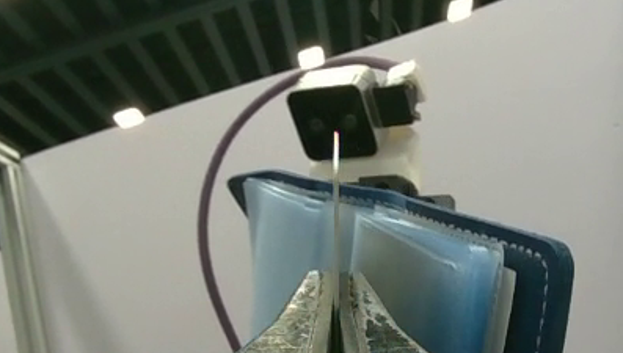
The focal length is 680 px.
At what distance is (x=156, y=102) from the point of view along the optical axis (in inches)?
145.51

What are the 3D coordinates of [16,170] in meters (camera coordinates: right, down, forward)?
(-0.388, -0.008, 0.916)

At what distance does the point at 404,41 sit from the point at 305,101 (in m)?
0.618

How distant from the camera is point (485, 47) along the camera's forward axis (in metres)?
0.900

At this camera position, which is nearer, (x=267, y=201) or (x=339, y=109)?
(x=267, y=201)

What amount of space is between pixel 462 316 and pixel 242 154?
0.710m

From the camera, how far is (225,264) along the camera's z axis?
0.825m

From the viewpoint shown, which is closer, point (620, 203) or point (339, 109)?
point (339, 109)

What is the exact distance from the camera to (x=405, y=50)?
3.027 ft

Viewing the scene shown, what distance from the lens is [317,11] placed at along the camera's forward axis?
351.0 cm

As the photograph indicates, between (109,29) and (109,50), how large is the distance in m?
0.118

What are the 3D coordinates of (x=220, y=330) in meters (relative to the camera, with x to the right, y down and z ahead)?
(-0.106, 0.180, 0.806)

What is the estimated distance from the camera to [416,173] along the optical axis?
34.3cm

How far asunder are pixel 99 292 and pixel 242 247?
0.188 metres

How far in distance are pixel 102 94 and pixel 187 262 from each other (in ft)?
9.256

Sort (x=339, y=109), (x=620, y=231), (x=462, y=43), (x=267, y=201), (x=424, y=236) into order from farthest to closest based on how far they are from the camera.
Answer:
1. (x=462, y=43)
2. (x=620, y=231)
3. (x=339, y=109)
4. (x=267, y=201)
5. (x=424, y=236)

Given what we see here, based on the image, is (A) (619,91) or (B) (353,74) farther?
(A) (619,91)

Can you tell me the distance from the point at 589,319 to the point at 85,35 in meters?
2.803

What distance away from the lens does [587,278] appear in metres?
0.775

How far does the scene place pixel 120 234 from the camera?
86.7 centimetres

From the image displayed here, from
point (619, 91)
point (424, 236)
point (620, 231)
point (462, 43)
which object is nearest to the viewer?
point (424, 236)

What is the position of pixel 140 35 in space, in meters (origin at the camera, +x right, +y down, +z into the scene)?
(-0.769, -0.638, 3.116)

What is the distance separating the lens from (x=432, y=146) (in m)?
0.869
